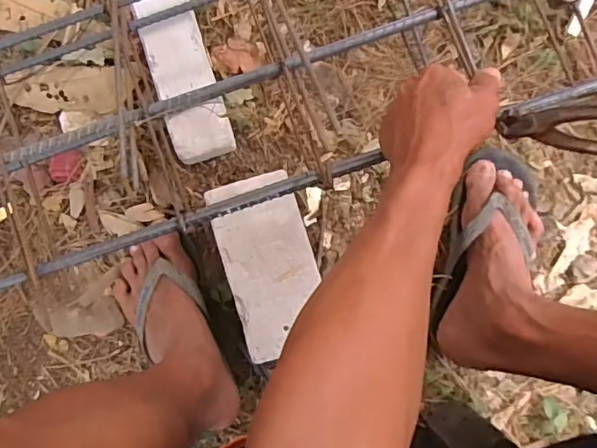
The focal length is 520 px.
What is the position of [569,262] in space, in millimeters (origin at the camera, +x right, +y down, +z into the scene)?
(321, 40, 721)

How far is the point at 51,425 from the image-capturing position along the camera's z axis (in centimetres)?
25.2

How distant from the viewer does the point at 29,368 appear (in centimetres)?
62.9

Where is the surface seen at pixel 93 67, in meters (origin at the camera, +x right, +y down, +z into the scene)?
(-0.254, -0.194, 0.590)

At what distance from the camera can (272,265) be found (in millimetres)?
573

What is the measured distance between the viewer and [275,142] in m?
0.652

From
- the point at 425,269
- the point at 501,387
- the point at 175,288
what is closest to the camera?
the point at 425,269

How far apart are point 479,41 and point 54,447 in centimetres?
62.8

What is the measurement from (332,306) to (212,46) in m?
0.432

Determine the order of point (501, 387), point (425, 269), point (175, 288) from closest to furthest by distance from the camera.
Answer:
1. point (425, 269)
2. point (175, 288)
3. point (501, 387)

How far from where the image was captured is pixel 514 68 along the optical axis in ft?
2.199

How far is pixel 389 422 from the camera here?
303 millimetres

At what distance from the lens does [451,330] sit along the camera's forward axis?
2.128 feet

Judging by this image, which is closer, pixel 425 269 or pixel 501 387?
pixel 425 269

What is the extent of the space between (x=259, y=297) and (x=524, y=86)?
0.416 metres

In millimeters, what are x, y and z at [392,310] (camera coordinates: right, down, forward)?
(50, 48, 328)

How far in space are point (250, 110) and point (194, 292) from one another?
0.234 metres

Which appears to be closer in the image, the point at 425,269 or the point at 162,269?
the point at 425,269

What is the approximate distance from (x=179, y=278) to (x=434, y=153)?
1.062 ft

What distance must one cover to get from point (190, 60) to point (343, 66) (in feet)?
0.645

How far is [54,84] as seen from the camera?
0.595 meters

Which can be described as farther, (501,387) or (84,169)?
(501,387)

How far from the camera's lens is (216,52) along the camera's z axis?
635 millimetres
